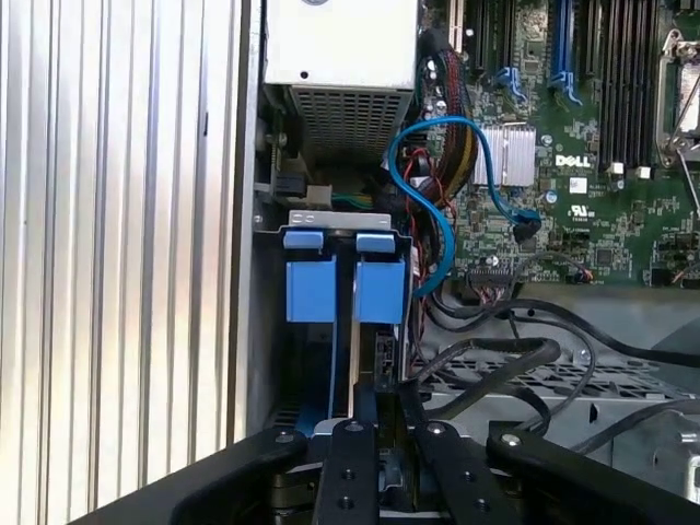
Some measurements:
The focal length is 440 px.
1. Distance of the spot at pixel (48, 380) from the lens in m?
0.336
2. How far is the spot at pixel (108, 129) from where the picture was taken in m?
0.335
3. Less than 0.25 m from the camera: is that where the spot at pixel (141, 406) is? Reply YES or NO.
NO
